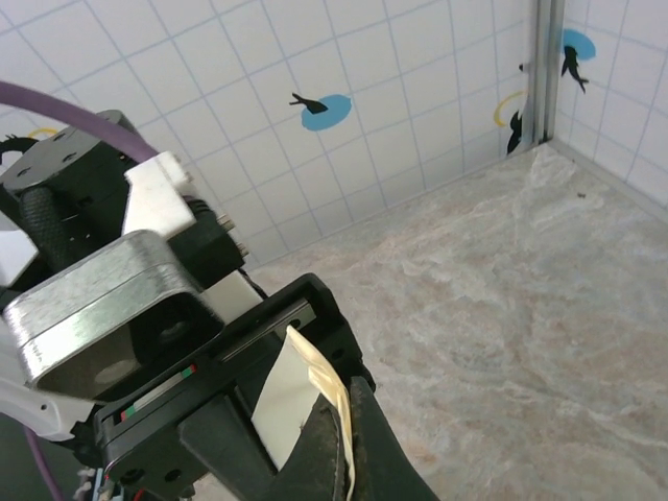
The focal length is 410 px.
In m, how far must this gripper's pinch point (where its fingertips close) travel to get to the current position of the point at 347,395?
0.015

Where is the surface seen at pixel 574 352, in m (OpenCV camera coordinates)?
(0.276, 0.118, 0.472)

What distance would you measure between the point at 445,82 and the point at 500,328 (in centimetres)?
40.8

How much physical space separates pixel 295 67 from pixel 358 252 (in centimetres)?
30.1

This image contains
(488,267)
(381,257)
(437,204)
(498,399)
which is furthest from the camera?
(437,204)

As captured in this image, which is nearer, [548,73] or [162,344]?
[162,344]

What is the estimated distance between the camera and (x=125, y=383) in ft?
0.371

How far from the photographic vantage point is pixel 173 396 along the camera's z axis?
14.4cm

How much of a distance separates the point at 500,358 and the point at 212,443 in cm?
43.7

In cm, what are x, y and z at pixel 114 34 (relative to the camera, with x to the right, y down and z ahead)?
(-27.8, -26.9, 50.2)

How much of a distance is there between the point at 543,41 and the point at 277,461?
0.746m

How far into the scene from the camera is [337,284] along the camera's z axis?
25.64 inches

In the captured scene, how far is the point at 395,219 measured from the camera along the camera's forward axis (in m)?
0.715

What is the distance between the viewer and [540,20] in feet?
2.062

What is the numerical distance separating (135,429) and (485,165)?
80.1 cm

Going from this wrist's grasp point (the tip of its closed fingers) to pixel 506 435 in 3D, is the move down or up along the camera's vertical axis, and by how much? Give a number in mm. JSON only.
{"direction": "down", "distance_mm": 163}

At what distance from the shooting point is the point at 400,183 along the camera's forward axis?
77.8 centimetres

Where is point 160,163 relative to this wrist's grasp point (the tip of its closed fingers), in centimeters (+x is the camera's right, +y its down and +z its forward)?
(-5.4, -6.0, 2.4)

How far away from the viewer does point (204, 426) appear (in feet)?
0.442

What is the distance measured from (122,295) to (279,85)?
56.7 cm

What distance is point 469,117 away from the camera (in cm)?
72.9

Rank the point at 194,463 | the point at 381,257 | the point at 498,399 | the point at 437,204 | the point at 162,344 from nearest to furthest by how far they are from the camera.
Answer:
the point at 162,344, the point at 194,463, the point at 498,399, the point at 381,257, the point at 437,204

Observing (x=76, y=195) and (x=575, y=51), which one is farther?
(x=575, y=51)

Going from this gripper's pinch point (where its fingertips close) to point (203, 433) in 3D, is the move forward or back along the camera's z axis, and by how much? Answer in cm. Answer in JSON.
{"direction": "forward", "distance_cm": 3.9}

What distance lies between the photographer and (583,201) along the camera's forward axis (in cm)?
61.8

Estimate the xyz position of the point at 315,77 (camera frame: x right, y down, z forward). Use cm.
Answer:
(-3.3, -25.9, 60.7)

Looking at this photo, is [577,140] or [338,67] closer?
[338,67]
